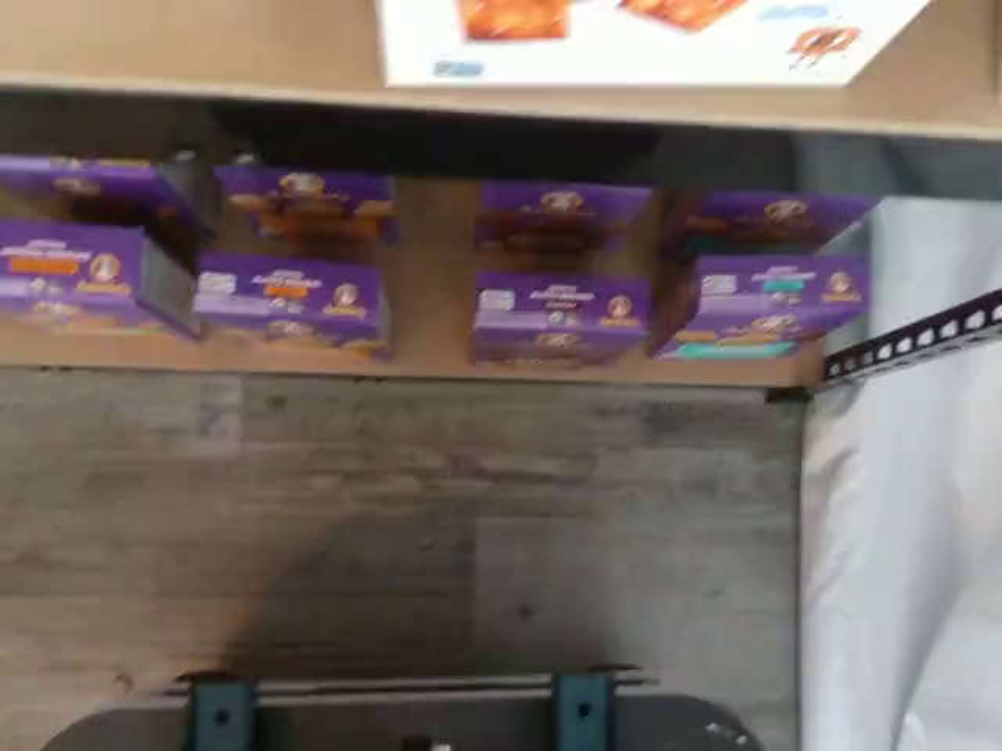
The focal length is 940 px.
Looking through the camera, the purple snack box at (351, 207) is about 33.0 inches away.
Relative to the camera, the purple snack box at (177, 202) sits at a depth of 32.3 inches.
